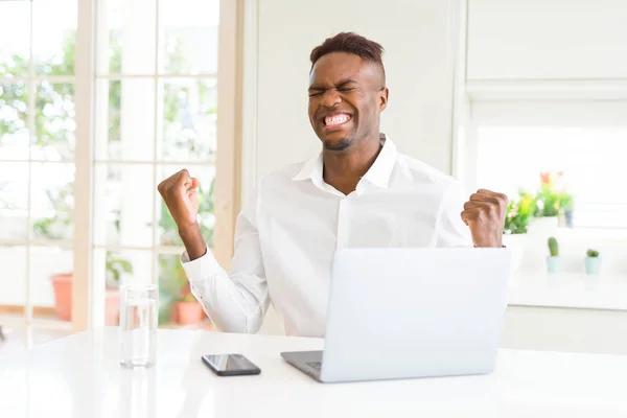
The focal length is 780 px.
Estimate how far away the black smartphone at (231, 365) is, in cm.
133.0
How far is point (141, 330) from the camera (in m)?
1.34
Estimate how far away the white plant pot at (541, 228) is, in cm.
321.9
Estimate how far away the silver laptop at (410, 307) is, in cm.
129.0
